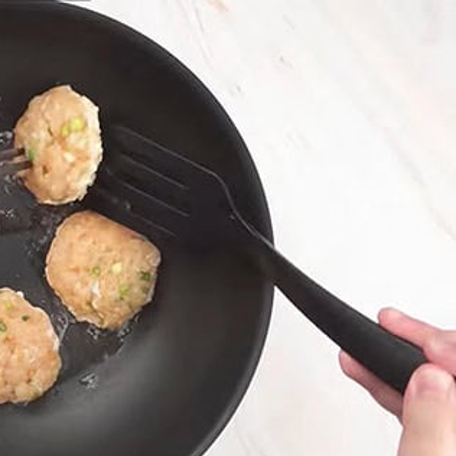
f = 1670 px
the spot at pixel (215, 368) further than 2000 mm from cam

No

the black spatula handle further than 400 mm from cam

Yes

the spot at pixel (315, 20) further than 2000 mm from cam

No

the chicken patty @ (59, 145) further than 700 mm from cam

Yes

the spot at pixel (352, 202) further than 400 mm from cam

Yes

